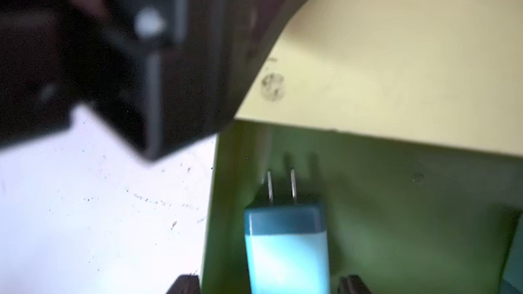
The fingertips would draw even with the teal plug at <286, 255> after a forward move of 1.4 inches.
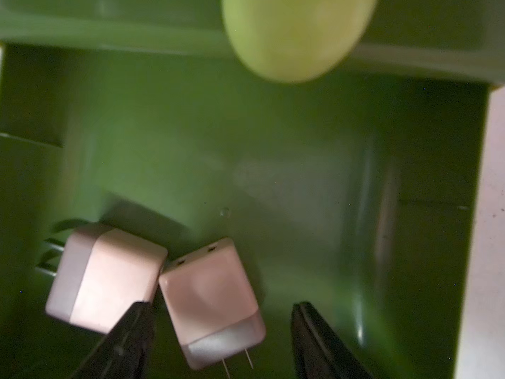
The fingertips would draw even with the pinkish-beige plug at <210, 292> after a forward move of 0.6 inches.
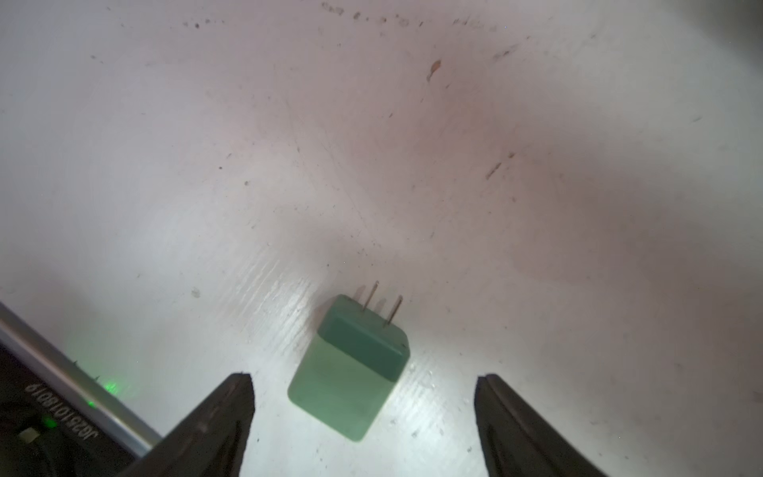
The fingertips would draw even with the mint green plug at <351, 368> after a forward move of 0.7 inches.
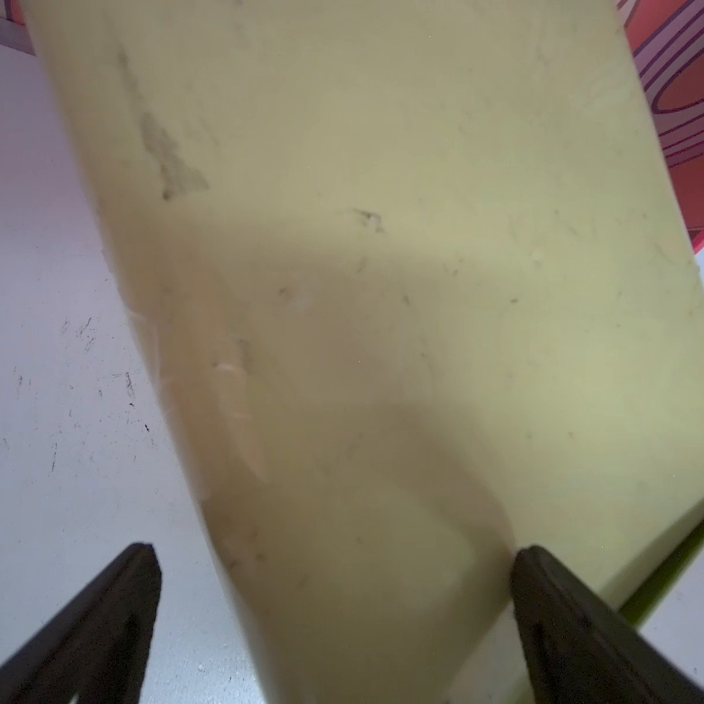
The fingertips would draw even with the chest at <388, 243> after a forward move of 1.3 inches.
